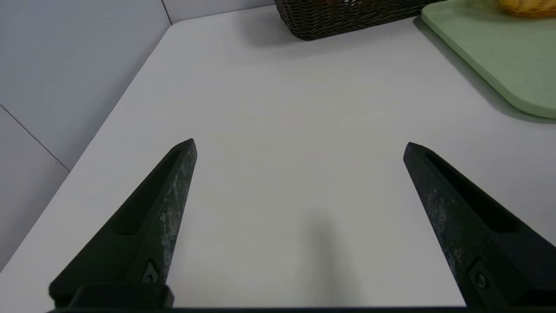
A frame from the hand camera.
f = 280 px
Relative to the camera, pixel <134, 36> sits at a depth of 17.8 inches.
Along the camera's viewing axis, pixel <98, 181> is 10.3 inches out.
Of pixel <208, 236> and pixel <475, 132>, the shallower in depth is pixel <208, 236>.
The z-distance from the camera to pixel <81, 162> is 11.3 inches.
